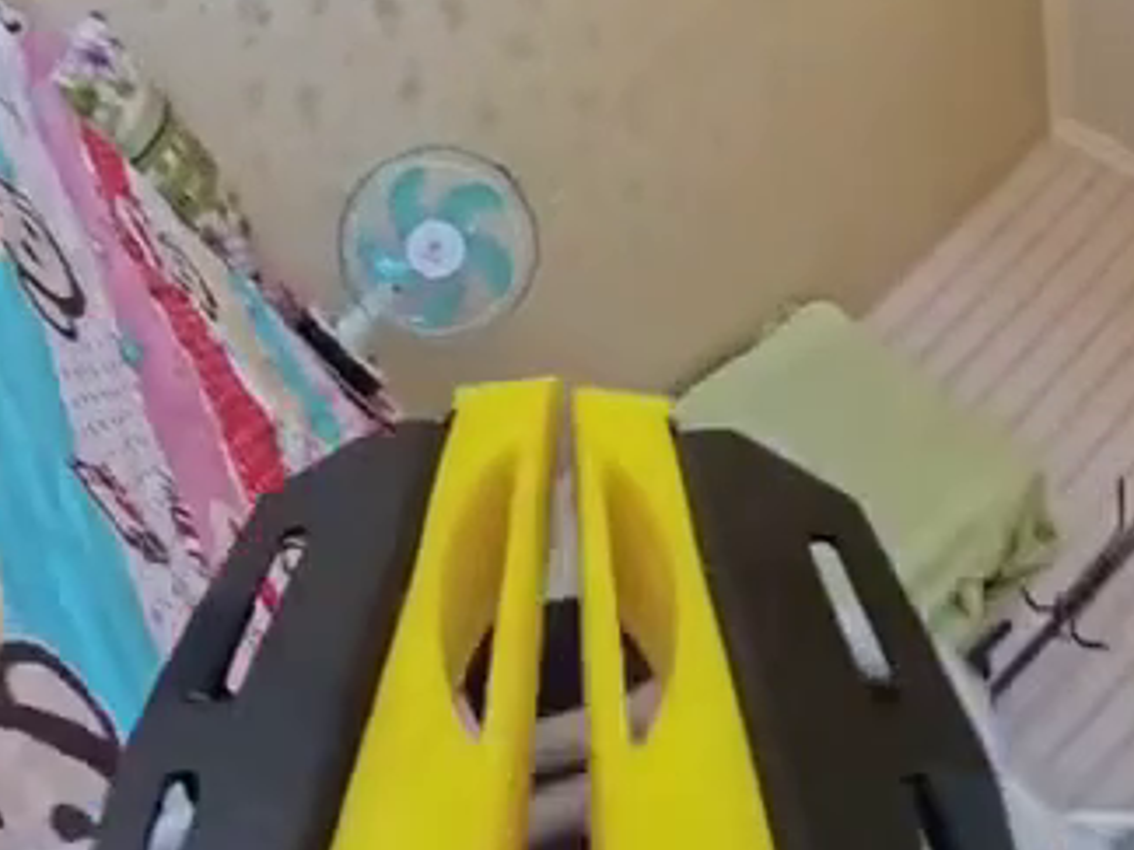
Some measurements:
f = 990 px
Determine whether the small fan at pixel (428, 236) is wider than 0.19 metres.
yes

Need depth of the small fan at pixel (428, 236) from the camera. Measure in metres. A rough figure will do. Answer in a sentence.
The camera sees the small fan at pixel (428, 236) at a depth of 2.17 metres.

